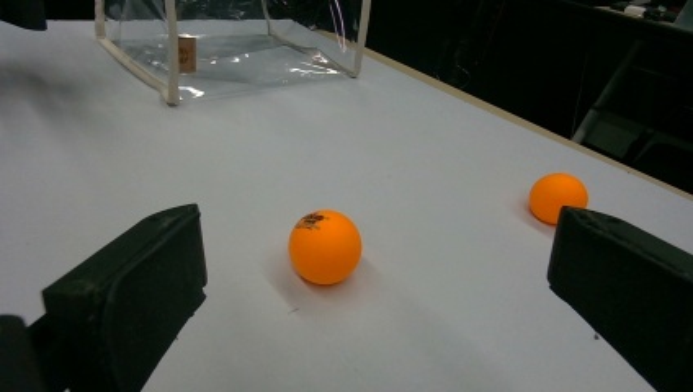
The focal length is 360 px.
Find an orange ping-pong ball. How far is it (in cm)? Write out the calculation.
Position in the image: (326, 237)
Opposite edges: (324, 209), (324, 283)
Apparent size = 283 − 209 = 74 px
Physical size ≈ 3.8 cm
Depth = focal length × physical size ÷ apparent size = 360 × 3.8 ÷ 74 = 18.5 cm
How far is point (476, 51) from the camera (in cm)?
190.8
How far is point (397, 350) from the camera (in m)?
0.175
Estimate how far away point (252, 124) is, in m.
0.330
